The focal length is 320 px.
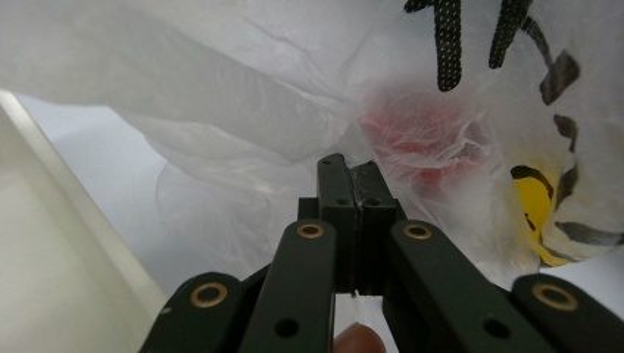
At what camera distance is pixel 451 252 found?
2.67 inches

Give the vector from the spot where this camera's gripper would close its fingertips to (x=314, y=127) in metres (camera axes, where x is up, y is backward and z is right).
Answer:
(0.030, -0.031, -0.009)

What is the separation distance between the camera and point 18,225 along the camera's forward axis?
0.476ft

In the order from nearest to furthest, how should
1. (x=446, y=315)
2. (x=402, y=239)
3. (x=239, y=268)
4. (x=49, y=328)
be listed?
1. (x=446, y=315)
2. (x=402, y=239)
3. (x=49, y=328)
4. (x=239, y=268)

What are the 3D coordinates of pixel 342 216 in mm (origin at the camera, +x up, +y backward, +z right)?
(-10, -82, 8)

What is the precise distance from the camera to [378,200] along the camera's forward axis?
8.5 cm

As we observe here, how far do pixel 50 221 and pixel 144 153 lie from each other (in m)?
0.06

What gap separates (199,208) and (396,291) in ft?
0.42

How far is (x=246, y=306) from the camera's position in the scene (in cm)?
6.1

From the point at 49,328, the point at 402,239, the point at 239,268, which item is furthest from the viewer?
the point at 239,268

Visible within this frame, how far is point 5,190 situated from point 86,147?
0.137 ft

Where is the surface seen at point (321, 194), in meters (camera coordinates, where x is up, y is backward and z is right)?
(-0.005, -0.088, 0.003)

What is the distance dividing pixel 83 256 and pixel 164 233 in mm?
35

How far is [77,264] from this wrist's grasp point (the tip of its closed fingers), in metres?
0.12

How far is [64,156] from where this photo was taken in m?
0.18

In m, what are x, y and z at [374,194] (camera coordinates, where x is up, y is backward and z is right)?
(-0.005, -0.088, 0.017)

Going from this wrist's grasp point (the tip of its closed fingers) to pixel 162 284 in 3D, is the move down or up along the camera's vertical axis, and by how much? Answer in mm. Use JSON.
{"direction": "down", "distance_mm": 43}

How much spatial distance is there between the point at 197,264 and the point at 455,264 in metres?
0.13

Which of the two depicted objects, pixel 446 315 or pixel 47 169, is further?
pixel 47 169

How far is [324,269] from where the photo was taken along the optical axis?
0.202 ft

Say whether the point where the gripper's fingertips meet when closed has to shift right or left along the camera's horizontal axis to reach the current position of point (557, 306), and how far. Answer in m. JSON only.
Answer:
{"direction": "right", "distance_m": 0.032}

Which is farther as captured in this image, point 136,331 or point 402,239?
point 136,331

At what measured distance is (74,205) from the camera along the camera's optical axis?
0.270 ft

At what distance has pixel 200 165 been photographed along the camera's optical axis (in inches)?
7.08

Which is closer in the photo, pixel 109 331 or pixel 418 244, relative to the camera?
pixel 418 244

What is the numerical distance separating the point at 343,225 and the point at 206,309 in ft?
0.13

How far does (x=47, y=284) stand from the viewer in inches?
5.32
